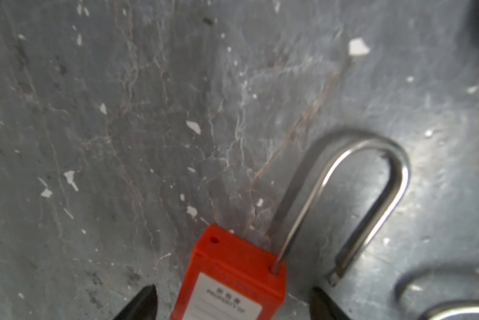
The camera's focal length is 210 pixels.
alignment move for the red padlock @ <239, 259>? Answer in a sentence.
That's 0.3 centimeters to the right and 2.3 centimeters up.
